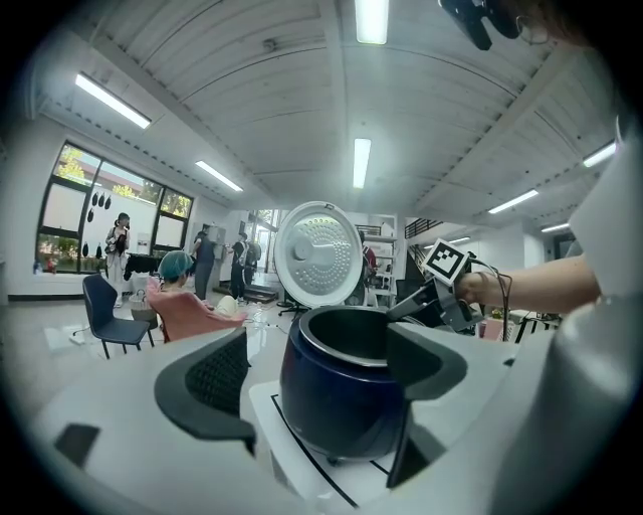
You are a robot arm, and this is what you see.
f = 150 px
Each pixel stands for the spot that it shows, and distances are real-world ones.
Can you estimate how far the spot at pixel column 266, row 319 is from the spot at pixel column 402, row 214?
13.2 ft.
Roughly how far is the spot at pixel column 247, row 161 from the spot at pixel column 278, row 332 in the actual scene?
10.1 ft.
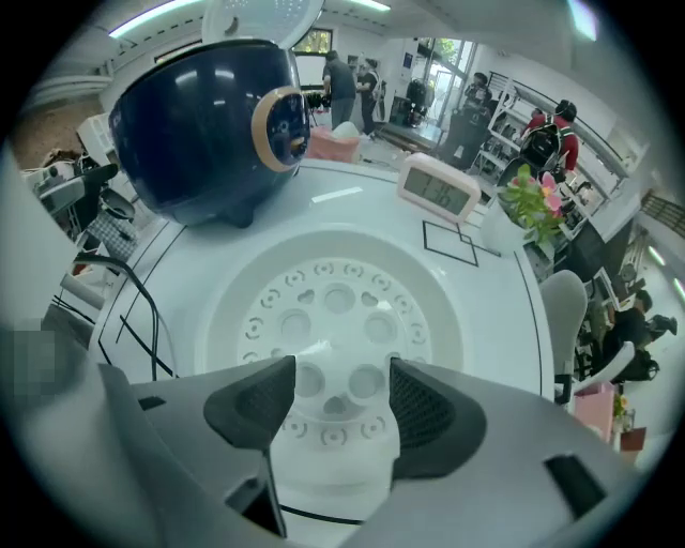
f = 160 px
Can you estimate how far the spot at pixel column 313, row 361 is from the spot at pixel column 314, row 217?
0.6 ft.
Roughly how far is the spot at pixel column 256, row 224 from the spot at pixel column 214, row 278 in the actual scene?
0.3 ft.
